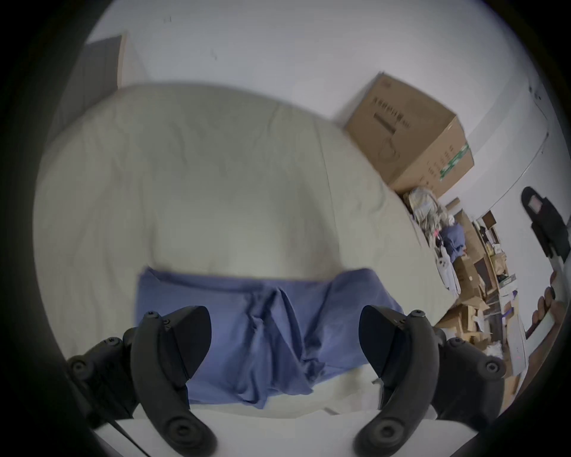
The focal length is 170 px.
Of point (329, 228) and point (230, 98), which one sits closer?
point (329, 228)

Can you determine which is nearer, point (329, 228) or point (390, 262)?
point (329, 228)

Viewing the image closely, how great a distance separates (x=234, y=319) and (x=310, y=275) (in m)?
0.142

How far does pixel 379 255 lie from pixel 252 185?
0.339 m

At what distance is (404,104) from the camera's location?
0.558m

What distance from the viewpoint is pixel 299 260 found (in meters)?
0.279

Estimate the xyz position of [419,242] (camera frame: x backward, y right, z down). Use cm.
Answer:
(-54.7, 54.1, 5.5)

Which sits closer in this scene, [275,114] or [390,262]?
[390,262]

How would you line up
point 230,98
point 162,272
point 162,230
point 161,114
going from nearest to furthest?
point 162,272 → point 162,230 → point 161,114 → point 230,98

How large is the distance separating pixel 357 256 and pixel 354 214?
12.6cm

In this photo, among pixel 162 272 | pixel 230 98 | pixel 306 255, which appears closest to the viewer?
pixel 162 272

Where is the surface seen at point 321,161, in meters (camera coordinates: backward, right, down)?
(-0.507, 0.112, -0.217)

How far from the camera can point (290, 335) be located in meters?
0.185

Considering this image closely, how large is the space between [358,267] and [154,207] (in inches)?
15.49

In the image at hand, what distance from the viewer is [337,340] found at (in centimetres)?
18.8

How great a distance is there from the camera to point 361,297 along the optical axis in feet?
0.715

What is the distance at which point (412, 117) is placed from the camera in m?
0.533

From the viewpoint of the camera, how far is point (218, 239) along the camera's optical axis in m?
0.238

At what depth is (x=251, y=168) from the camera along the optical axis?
352 millimetres

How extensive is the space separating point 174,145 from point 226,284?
12.98 inches

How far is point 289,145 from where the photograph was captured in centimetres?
48.0

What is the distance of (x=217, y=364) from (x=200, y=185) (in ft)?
0.913

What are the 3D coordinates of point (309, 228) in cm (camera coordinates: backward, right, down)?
(-32.5, 4.5, -0.1)
